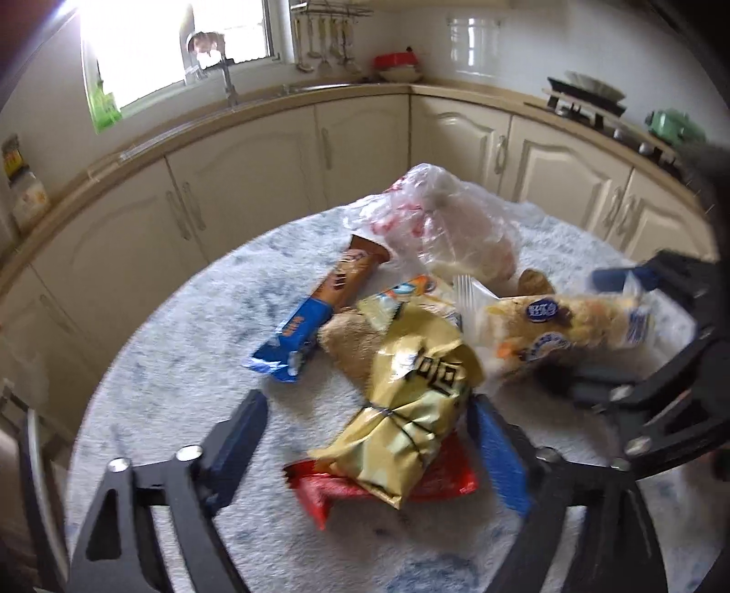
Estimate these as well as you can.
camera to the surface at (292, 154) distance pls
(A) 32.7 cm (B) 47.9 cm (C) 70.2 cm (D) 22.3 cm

C

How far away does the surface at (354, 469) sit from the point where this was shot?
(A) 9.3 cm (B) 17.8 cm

A

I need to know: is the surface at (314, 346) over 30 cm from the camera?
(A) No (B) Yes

A

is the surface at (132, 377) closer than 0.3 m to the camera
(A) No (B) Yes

B

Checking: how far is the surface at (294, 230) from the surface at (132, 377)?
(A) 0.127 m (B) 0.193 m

B

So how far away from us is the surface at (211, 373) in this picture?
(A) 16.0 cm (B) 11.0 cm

A

